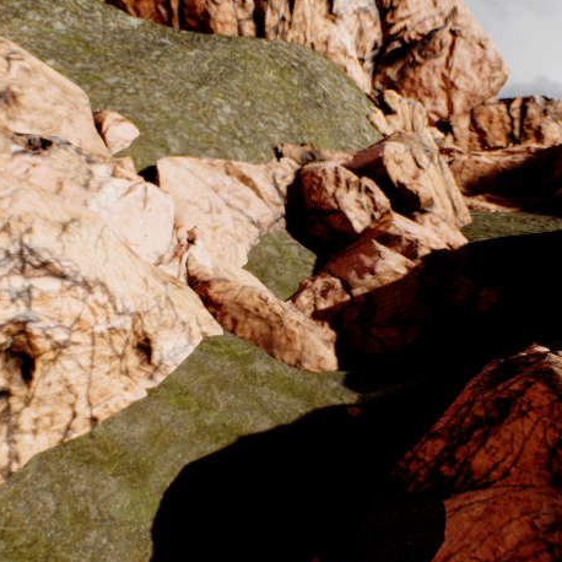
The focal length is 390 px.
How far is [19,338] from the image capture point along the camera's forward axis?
1005 centimetres

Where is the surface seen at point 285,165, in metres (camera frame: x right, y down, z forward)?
(0.23, -7.94, 27.82)

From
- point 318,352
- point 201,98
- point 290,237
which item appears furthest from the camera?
point 201,98

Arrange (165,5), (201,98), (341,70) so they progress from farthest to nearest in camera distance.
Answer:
(341,70) > (165,5) > (201,98)

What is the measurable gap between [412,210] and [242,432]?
20016mm

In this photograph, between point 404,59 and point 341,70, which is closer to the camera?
point 341,70

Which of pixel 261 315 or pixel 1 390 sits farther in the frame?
pixel 261 315

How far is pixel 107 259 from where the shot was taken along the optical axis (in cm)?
1275

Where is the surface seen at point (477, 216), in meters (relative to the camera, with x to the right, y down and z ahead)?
(16.40, -5.27, 33.91)

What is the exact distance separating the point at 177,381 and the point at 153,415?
1.70 metres

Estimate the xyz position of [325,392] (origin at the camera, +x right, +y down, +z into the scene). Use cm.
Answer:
(178, 452, 1566)

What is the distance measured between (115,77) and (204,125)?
8160 mm

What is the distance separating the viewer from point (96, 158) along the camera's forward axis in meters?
17.3

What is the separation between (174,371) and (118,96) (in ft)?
74.7

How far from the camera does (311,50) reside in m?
50.0

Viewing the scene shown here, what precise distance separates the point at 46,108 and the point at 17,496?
20.1m

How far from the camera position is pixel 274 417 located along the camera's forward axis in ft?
46.6

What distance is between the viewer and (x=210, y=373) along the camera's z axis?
15.3m

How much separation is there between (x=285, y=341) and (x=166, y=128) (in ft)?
60.6

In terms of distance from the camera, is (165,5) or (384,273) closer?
(384,273)

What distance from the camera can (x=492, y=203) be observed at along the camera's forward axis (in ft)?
121

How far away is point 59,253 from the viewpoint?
10.9 m

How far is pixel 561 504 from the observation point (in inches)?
268
